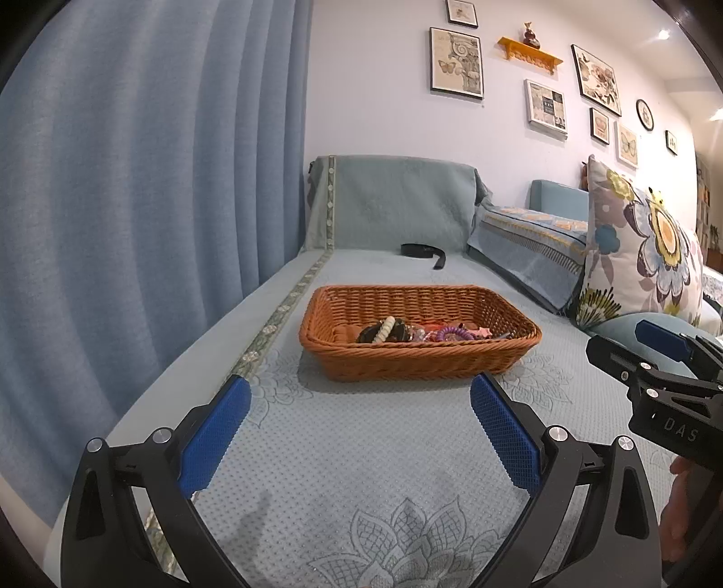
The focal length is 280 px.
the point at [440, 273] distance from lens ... 78.9 centimetres.
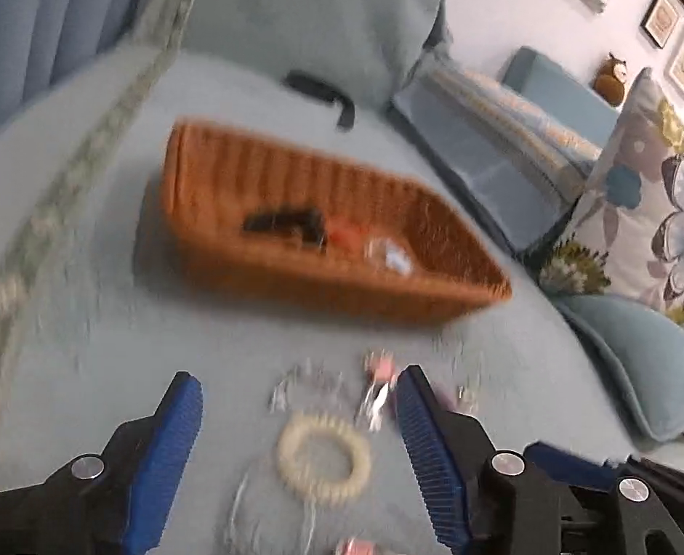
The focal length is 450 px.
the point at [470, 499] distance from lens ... 7.2 centimetres.
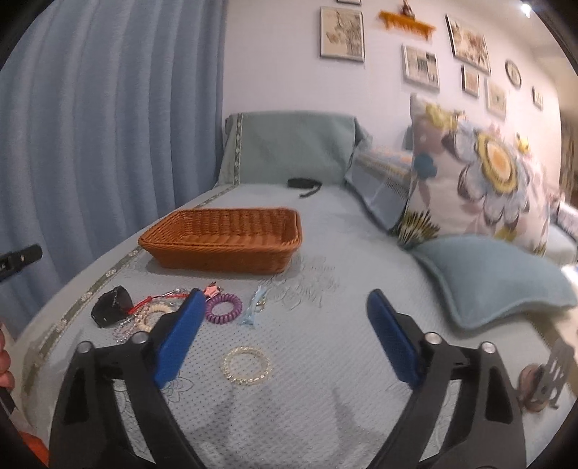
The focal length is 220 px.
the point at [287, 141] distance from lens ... 120.8 centimetres.
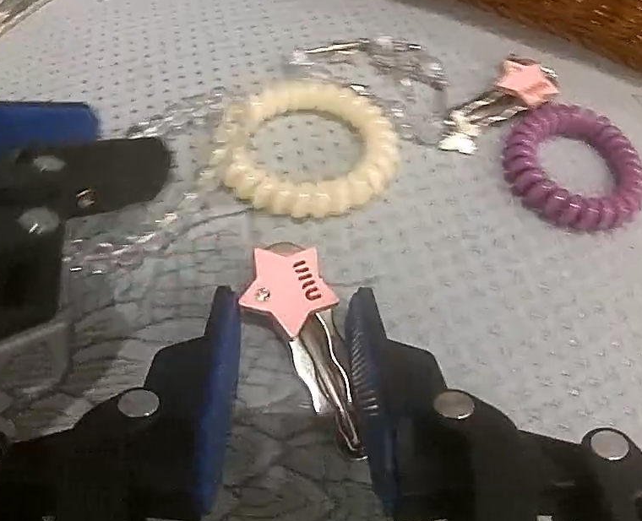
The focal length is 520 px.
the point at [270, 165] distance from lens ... 15.6 centimetres.
